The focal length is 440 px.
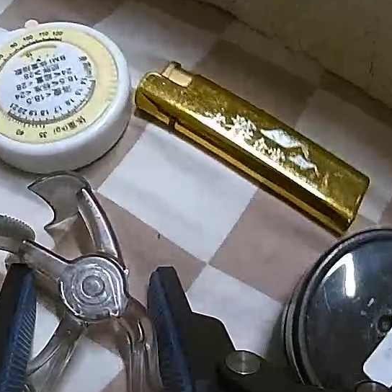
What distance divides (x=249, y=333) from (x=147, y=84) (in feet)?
0.278

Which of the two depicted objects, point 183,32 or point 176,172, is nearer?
point 176,172

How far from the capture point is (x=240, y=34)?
6.45 inches

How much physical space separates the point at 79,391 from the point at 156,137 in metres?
0.082

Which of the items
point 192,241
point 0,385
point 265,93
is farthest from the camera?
point 265,93

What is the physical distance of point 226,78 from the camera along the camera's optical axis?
0.156 m

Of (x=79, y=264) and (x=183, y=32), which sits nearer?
(x=79, y=264)

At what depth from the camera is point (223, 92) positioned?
0.474 feet

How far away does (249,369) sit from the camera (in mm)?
81

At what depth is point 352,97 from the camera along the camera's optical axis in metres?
0.158

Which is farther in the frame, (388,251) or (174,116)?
(174,116)

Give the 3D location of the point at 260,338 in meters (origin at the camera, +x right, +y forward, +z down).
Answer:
(0.020, 0.126, 0.041)

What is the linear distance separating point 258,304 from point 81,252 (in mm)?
55

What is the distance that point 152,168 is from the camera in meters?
0.141

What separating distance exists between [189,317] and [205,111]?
0.228ft

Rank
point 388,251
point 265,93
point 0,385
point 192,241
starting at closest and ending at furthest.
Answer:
1. point 0,385
2. point 388,251
3. point 192,241
4. point 265,93

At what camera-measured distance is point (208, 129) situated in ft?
0.462

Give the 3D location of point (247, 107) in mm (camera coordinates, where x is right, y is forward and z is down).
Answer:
(17, 143, -28)

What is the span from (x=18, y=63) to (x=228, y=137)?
2.90 inches

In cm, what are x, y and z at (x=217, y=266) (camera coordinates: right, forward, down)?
(0.7, 13.2, 2.1)

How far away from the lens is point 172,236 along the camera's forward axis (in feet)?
0.439

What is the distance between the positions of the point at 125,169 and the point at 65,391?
7.0cm

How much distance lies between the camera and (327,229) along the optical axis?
0.139 metres
